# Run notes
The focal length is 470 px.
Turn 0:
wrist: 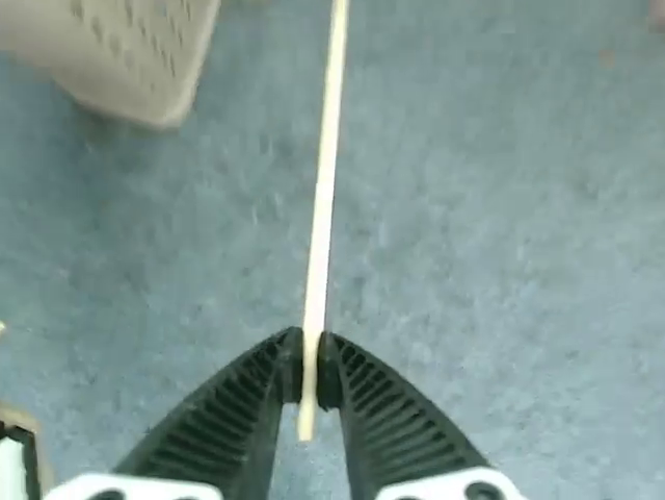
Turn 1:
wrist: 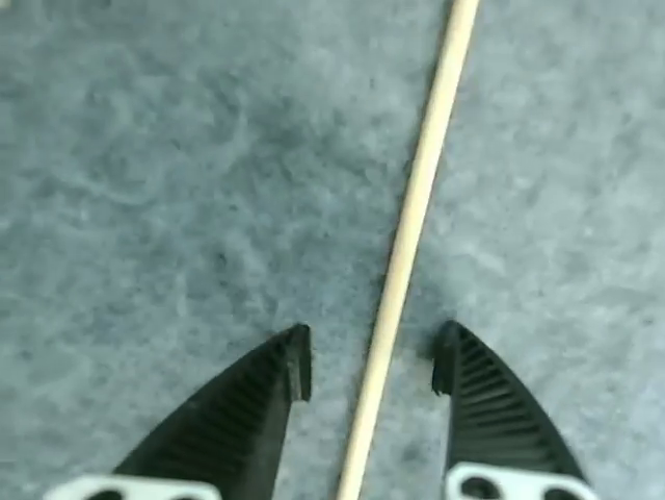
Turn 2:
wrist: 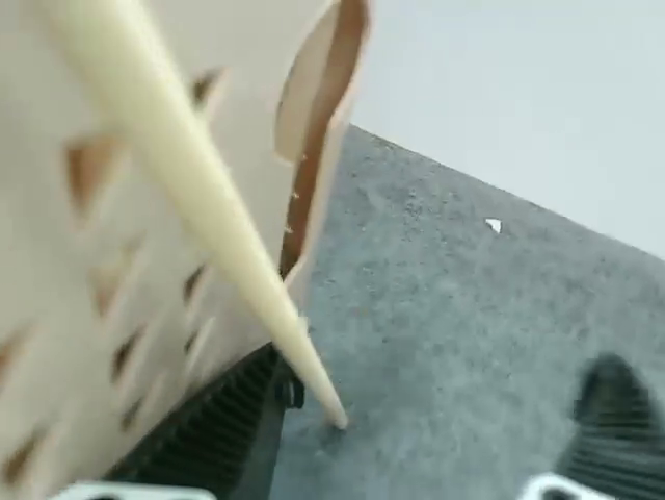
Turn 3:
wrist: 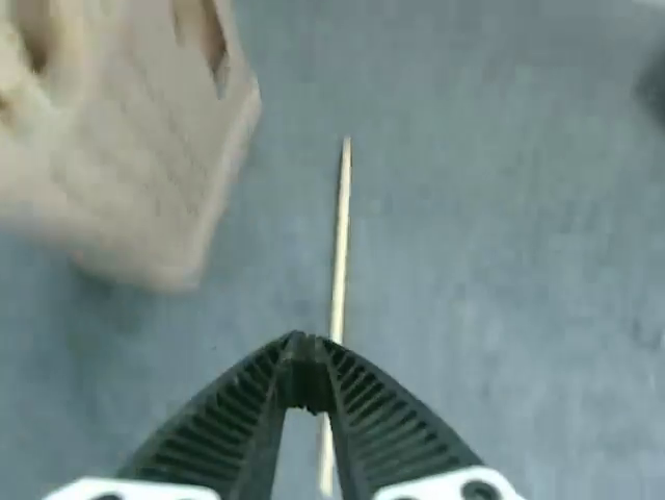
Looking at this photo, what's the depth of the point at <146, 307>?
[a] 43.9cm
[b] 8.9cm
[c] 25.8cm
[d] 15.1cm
[c] 25.8cm

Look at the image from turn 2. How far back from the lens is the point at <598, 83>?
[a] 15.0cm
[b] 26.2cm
[b] 26.2cm

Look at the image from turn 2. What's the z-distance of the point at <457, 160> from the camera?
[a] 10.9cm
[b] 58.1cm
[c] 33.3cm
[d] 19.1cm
[c] 33.3cm

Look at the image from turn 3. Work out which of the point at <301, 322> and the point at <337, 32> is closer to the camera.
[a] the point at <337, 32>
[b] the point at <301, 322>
[b] the point at <301, 322>

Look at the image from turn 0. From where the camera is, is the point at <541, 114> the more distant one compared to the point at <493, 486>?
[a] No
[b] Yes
[b] Yes

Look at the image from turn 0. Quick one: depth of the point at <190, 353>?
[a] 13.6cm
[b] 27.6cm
[b] 27.6cm

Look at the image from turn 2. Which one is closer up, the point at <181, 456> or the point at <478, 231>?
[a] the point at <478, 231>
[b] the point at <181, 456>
[b] the point at <181, 456>

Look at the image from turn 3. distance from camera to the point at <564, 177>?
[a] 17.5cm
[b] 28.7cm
[b] 28.7cm

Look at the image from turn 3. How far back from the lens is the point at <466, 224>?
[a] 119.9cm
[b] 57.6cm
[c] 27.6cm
[c] 27.6cm

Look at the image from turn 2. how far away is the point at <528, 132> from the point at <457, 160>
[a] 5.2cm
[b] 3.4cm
[a] 5.2cm

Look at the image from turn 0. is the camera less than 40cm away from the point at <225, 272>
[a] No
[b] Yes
[b] Yes

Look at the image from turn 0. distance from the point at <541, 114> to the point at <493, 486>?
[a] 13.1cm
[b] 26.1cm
[b] 26.1cm

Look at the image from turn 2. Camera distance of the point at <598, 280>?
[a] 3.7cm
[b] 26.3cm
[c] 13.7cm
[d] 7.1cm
[b] 26.3cm

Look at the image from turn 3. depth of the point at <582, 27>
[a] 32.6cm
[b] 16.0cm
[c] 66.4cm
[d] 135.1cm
[a] 32.6cm

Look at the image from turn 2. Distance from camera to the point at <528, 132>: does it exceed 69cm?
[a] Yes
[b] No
[b] No

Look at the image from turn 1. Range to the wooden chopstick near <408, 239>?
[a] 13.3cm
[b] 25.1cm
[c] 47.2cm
[a] 13.3cm

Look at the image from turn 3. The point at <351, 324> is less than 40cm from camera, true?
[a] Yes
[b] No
[a] Yes

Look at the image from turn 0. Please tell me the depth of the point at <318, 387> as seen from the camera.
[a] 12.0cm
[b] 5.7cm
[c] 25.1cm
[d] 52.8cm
[a] 12.0cm

